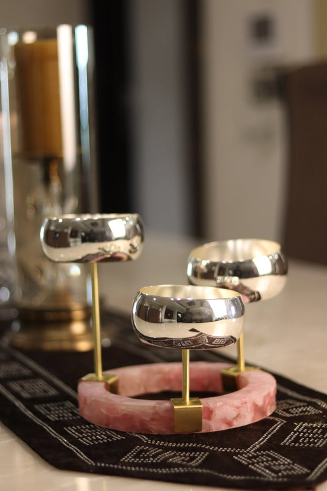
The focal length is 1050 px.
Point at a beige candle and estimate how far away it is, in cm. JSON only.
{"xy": [39, 98], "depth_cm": 166.4}
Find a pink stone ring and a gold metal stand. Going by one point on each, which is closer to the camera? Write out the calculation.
Pink stone ring: at (162, 411), depth ≈ 117.1 cm
Gold metal stand: at (97, 338), depth ≈ 131.0 cm
Depths: 117.1 < 131.0
Answer: pink stone ring
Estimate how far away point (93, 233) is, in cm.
124.8
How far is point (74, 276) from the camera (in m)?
1.712
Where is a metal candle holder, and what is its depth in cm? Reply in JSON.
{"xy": [93, 252], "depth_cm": 125.2}
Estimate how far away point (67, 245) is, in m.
1.250
